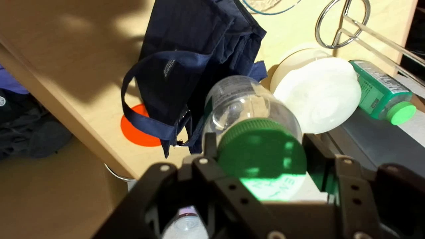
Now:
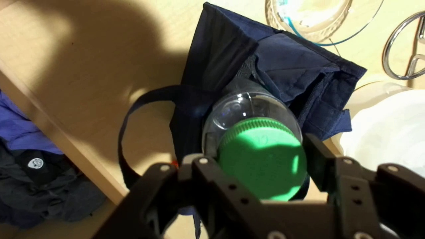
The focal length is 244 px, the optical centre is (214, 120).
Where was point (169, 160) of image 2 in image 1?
[133, 103]
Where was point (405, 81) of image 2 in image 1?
[332, 50]
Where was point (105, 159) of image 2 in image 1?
[73, 98]
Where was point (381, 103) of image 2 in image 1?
[306, 66]
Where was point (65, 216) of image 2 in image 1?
[30, 152]
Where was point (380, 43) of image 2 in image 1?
[314, 16]
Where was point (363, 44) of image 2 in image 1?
[301, 15]
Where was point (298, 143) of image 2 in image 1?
moved
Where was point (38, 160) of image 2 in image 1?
[0, 98]
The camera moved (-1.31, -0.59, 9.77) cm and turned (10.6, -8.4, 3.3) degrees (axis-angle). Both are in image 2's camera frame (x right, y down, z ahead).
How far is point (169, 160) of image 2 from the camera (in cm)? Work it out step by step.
In image 1: (133, 103)
Lens distortion: small
With the camera's turn undone = (133, 103) rotated by (-10.6, 8.4, -3.3) degrees = (171, 152)
Parallax in y = 152 − 160 = -8 px, too small to triangulate
Depth ≈ 53.9 cm
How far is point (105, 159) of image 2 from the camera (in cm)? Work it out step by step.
In image 1: (73, 98)
Lens distortion: small
With the camera's turn undone = (73, 98) rotated by (-10.6, 8.4, -3.3) degrees = (117, 150)
Parallax in x = 117 − 105 = 12 px
Pixels from centre = 117 − 214 = -97 px
Depth = (focal length × move right − pixels from centre × move ahead) / parallax = (244 × (-1.31) − (-97) × 9.77) / 12 = (-319.64 − (-947.69)) / 12 = 628.05 / 12 = 52.3 cm
